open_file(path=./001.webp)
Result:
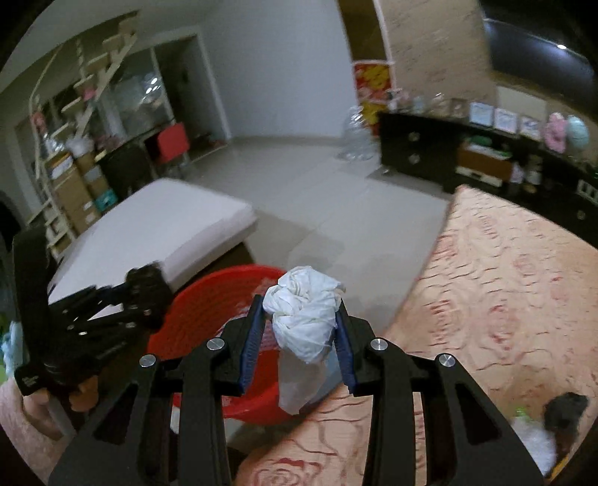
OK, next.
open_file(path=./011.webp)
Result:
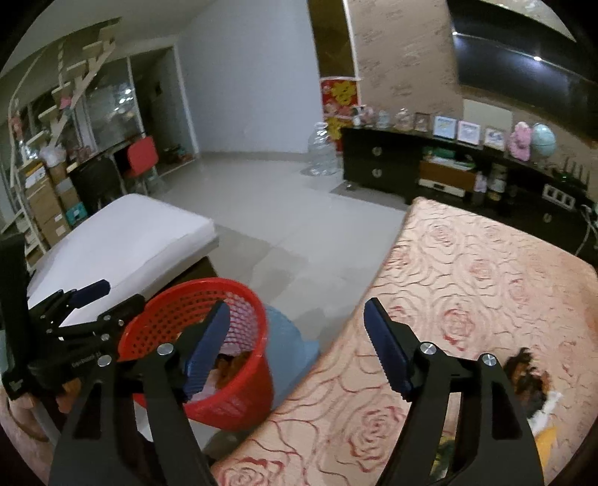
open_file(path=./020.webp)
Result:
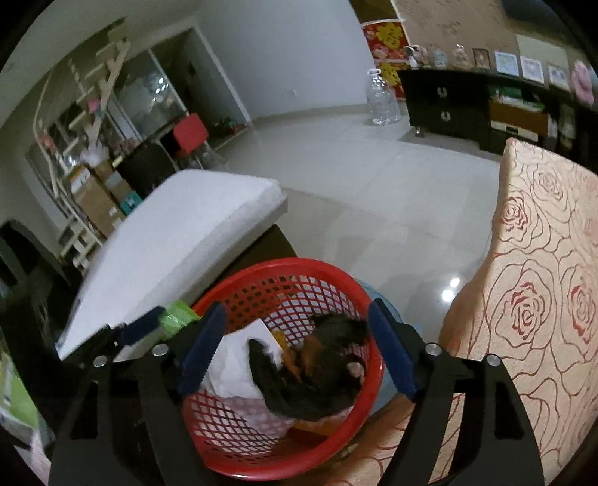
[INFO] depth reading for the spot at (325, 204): 1.07 m
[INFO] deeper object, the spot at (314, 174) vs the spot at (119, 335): The spot at (314, 174)
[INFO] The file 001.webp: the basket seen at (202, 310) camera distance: 0.32 m
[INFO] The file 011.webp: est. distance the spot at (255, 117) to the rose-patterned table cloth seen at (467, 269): 2.51 m
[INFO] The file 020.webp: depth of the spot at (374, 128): 1.46 m
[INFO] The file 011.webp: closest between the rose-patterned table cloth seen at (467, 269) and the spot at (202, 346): The spot at (202, 346)
